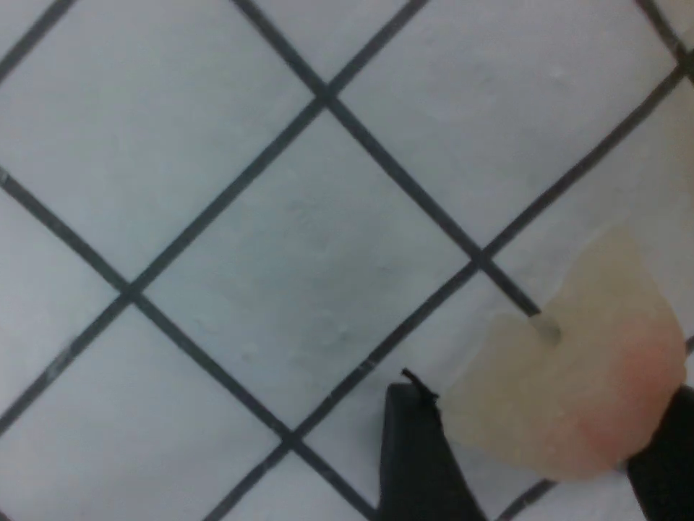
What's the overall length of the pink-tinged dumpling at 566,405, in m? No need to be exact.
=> 0.04 m.
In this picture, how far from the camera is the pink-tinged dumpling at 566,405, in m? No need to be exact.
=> 0.12 m.
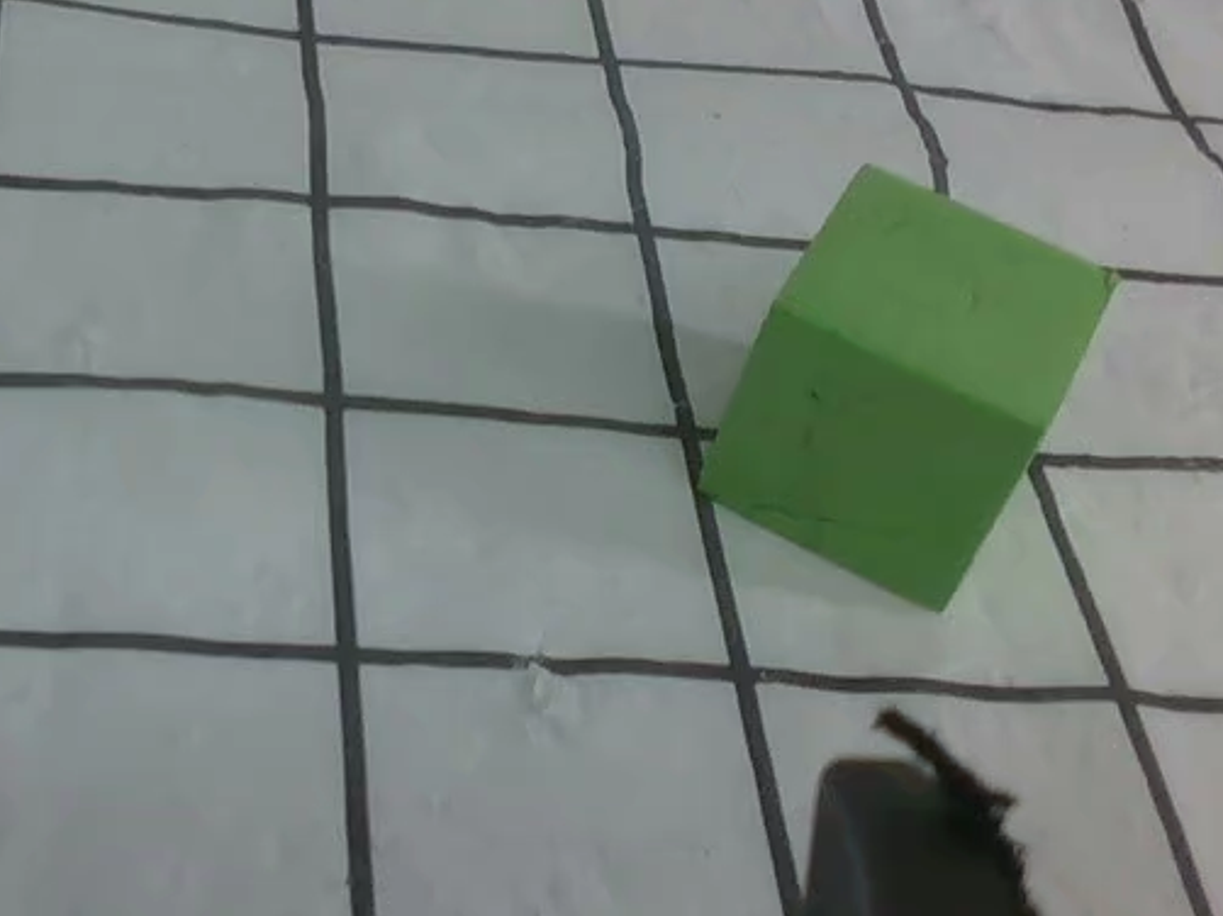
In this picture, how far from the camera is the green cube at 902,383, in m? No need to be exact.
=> 0.27 m.
